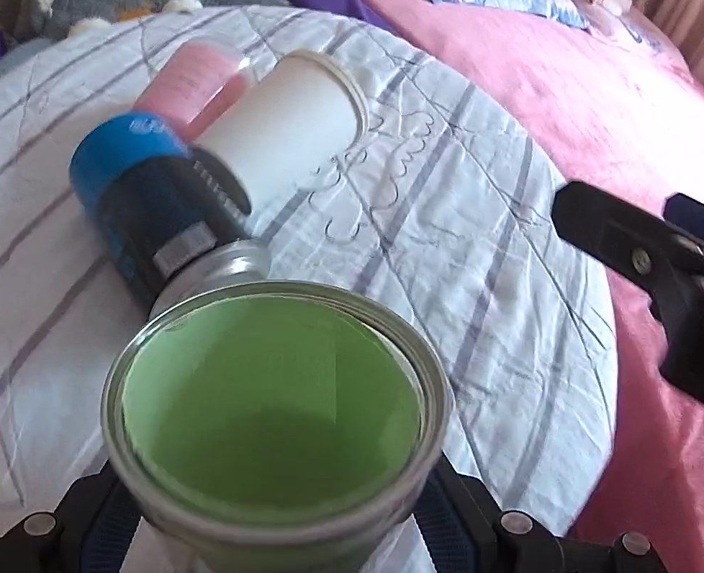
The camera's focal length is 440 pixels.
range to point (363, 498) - 7.6 centimeters
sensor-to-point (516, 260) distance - 28.0 centimeters
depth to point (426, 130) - 33.3 centimeters
